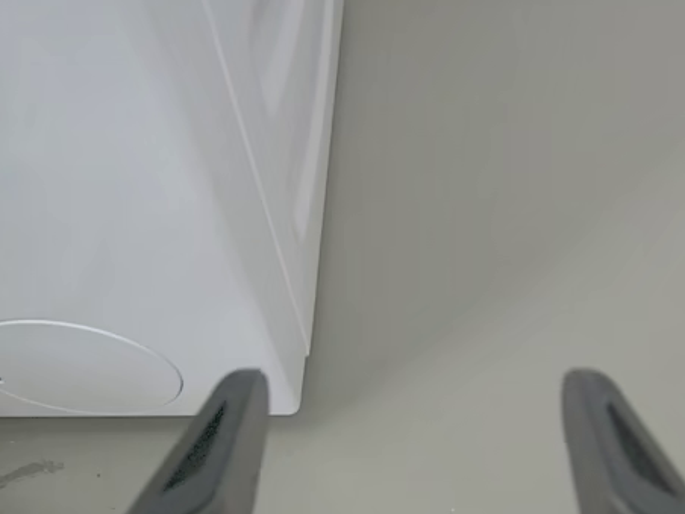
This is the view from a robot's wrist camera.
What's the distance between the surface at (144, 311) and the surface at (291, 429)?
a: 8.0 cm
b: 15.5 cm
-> b
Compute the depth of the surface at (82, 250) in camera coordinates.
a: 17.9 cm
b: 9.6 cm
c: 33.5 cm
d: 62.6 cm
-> c
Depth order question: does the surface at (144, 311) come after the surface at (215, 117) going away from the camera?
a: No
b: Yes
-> b
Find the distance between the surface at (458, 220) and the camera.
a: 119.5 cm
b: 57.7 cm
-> b
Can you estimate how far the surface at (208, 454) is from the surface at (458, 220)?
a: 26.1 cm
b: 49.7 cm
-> b
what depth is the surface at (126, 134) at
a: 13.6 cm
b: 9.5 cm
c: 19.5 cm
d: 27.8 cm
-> d
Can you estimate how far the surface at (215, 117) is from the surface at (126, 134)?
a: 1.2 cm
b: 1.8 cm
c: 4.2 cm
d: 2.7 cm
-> c
